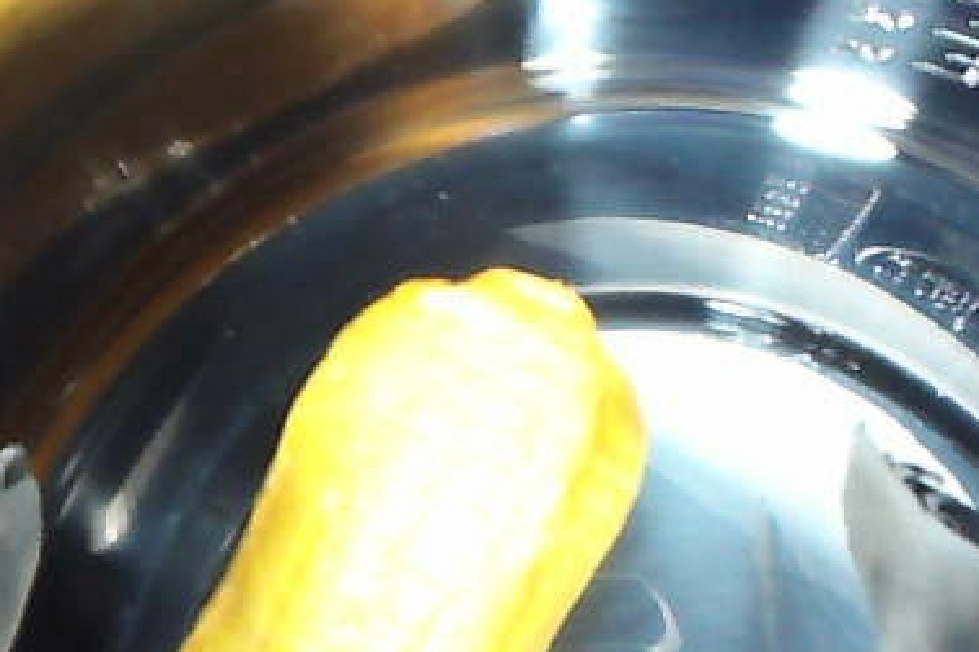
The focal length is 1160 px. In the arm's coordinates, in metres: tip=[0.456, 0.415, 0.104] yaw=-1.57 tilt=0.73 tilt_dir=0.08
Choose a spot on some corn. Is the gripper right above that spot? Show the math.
Corn: pixel (394, 598)
Going straight down, the gripper lands at: (449, 482)
Error right in the picture: about -0.006 m
Error up in the picture: about -0.013 m
Picture right, in the arm's axes = (cos(yaw), sin(yaw)) = (cos(-1.57), sin(-1.57)) = (0.001, -1.000)
Picture up, in the arm's axes = (-sin(yaw), cos(yaw)) = (1.000, 0.001)
Move = error right * picture right + error up * picture up = -0.006 * (0.001, -1.000) + (-0.013) * (1.000, 0.001) = (-0.013, 0.006) m
New position = tip + move = (0.456, 0.415) + (-0.013, 0.006) = (0.443, 0.421) m
Length of the move = sqrt((-0.013)^2 + 0.006^2) = 0.014 m
Lined up (within 0.02 m)? 0.014 < 0.02, so yes
